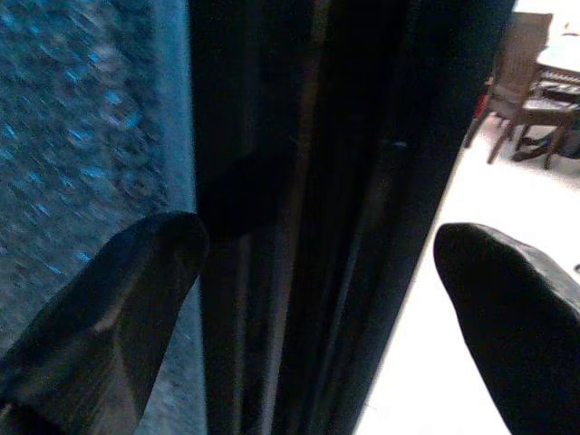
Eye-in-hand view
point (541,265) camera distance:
68 millimetres
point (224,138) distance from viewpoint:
90 millimetres
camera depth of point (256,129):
93 millimetres
